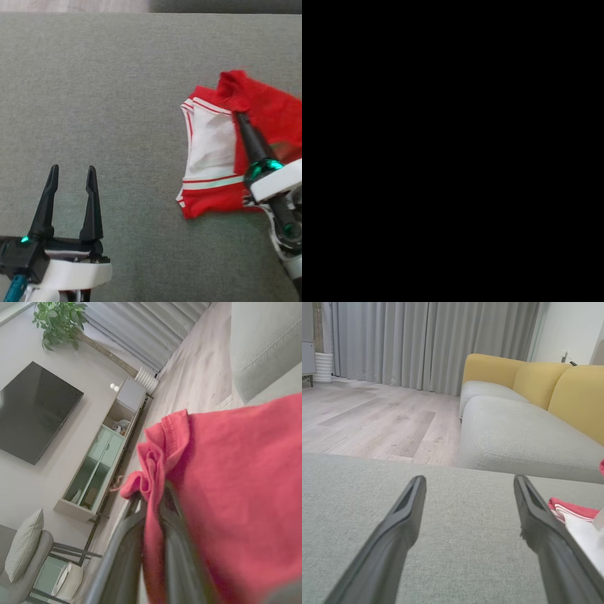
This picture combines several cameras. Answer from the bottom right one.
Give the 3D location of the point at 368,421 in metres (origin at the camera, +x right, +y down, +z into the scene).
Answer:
(-0.662, -0.251, 1.802)

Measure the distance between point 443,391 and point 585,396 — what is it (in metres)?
2.745

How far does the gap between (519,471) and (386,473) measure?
0.391m

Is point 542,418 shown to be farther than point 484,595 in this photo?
Yes

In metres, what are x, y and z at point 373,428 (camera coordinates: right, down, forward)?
(-0.582, -0.182, 1.661)

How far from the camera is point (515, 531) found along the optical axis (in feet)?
0.847

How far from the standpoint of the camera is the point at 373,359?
11.514 feet

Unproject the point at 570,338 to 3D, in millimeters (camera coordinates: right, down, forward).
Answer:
(1104, -1075, 2015)

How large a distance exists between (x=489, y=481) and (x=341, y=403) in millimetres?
2163

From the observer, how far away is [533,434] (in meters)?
0.753

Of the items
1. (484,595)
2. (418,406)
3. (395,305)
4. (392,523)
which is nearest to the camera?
(392,523)

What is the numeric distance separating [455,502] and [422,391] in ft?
11.116

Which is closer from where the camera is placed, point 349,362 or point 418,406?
point 418,406

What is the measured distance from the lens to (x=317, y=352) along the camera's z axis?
2.875 meters

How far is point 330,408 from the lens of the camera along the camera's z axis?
1970 mm

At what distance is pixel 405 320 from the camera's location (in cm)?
329.4

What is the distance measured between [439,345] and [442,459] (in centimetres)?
264.4

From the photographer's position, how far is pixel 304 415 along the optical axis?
1.696 meters

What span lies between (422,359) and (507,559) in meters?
3.645

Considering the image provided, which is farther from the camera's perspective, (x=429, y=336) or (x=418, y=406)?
(x=429, y=336)

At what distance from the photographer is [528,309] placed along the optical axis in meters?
3.147

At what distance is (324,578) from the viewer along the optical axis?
0.611 ft

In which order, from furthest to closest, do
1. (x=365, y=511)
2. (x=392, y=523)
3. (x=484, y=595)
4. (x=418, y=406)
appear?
(x=418, y=406)
(x=365, y=511)
(x=484, y=595)
(x=392, y=523)
